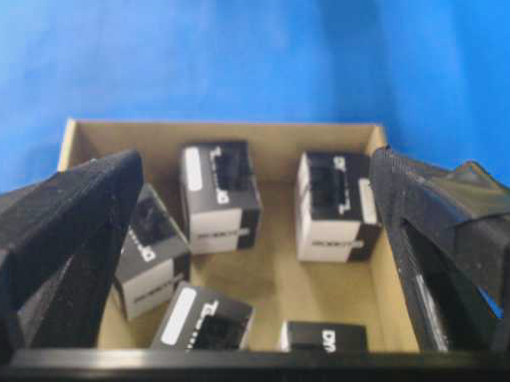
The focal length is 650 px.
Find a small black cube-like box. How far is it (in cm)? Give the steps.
Pixel: (338, 229)
Edges: (338, 153), (338, 261)
Apparent span = 261 - 153 = 108 px
True span: about 7.7 cm
Distance = focal length * true span / apparent span = 650 * 7.7 / 108 = 46.3 cm
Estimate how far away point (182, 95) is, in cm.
55.2
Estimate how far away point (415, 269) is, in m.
0.133
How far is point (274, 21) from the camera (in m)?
0.616
